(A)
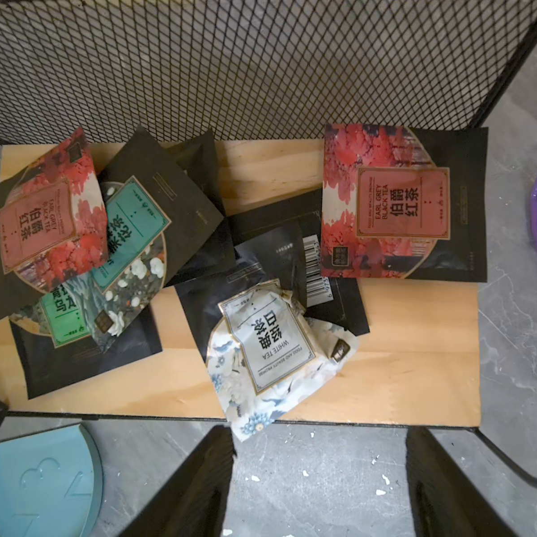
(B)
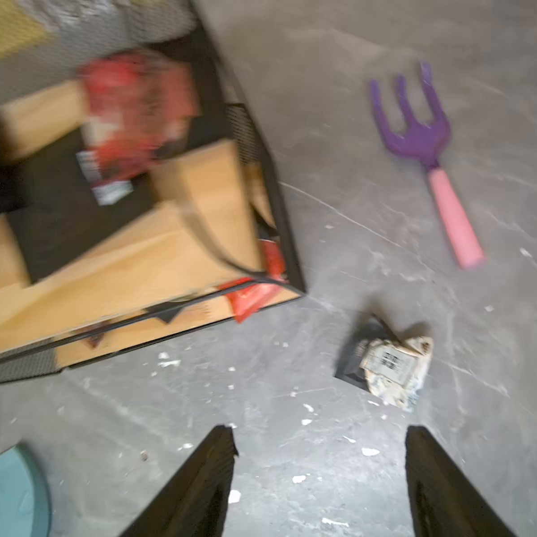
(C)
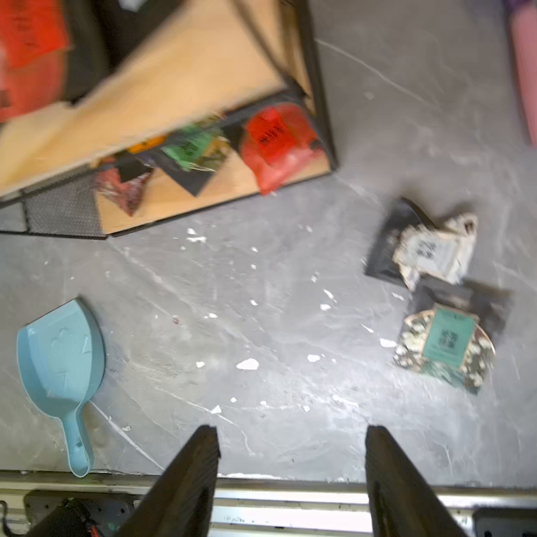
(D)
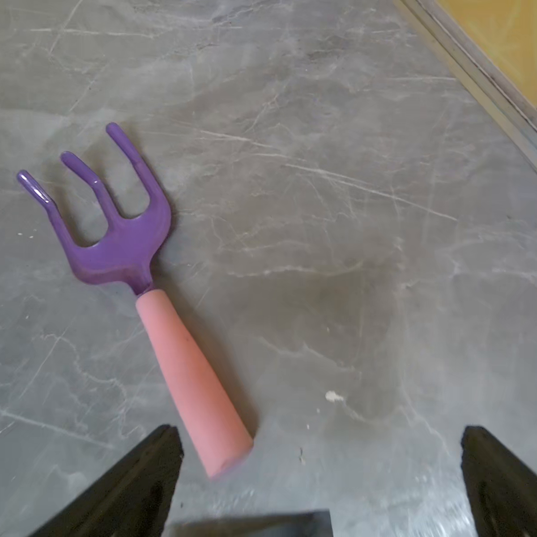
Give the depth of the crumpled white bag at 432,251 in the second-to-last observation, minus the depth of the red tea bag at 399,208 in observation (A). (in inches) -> 4.2 inches
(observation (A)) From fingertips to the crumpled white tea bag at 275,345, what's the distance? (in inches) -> ~2.5 inches
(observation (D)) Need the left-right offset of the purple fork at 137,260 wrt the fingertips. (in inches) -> left 4.4 inches
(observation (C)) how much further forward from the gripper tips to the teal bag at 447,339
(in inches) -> ~6.4 inches
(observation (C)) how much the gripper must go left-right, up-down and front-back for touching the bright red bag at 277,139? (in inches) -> left 0.4 inches, up 2.5 inches and forward 9.9 inches
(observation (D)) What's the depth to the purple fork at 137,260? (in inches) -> ~7.4 inches
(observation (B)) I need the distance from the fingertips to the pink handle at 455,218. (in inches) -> ~10.7 inches
